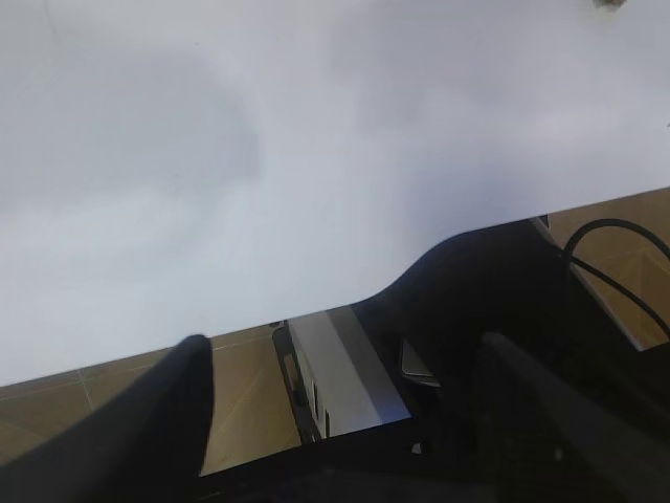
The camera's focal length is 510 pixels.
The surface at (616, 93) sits 26.2 centimetres from the camera.
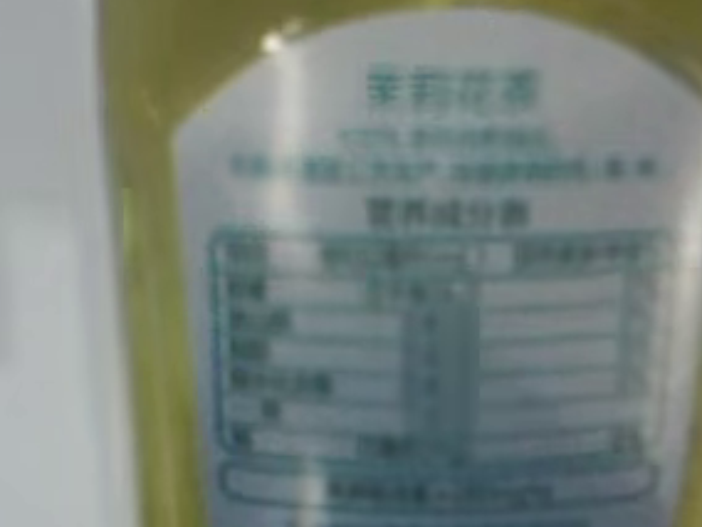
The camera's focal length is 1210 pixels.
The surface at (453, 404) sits 9.8 centimetres from the camera.
